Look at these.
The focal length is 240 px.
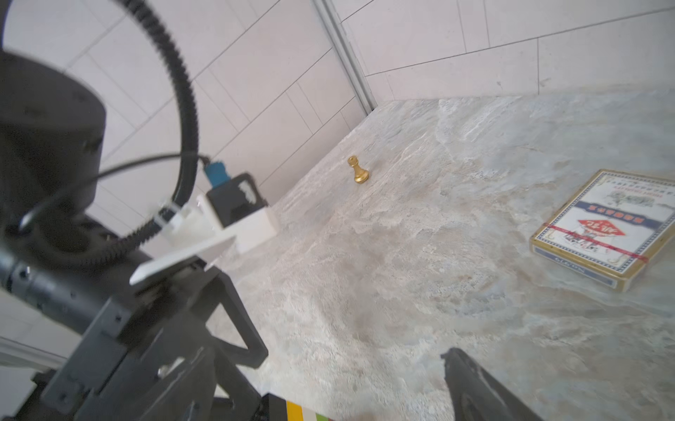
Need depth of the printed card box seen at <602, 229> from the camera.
7.1 inches
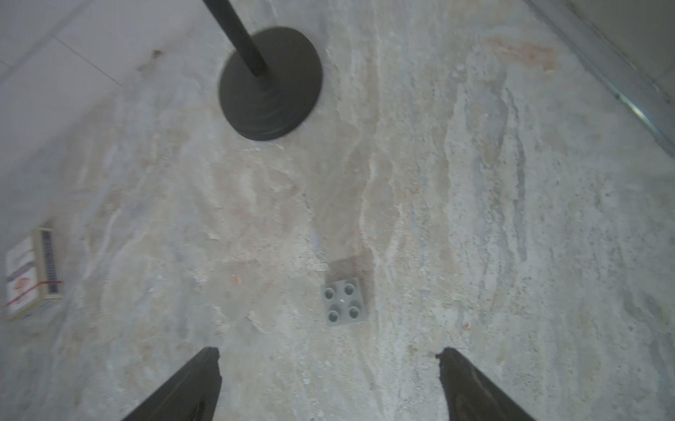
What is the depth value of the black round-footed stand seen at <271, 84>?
9.8 inches
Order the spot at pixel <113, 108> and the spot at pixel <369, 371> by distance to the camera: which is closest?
The spot at pixel <369, 371>
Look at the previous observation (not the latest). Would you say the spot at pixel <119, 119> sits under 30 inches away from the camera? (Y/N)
Y
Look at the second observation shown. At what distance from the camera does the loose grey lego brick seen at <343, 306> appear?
7.5 inches
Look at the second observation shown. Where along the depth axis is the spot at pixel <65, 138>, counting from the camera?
12.9 inches
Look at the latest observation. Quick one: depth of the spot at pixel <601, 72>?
7.2 inches
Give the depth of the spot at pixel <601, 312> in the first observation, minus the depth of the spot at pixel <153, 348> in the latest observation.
-3.0 inches
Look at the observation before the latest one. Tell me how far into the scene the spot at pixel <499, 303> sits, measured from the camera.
8.1 inches
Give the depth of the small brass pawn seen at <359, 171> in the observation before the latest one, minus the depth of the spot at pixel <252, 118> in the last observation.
7.9 inches
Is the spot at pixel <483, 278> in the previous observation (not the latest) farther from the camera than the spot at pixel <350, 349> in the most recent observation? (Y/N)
Y
